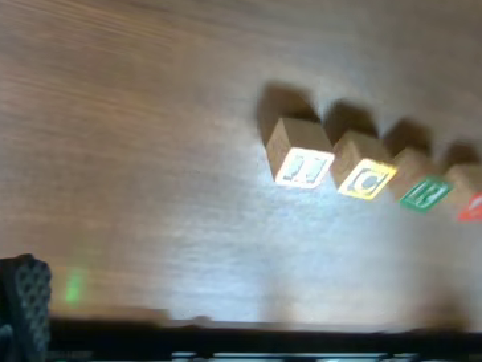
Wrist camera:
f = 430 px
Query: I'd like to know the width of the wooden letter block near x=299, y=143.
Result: 4.3cm
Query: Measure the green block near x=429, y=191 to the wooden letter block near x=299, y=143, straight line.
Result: 10.8cm
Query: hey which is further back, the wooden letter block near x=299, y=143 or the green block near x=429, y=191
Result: the green block
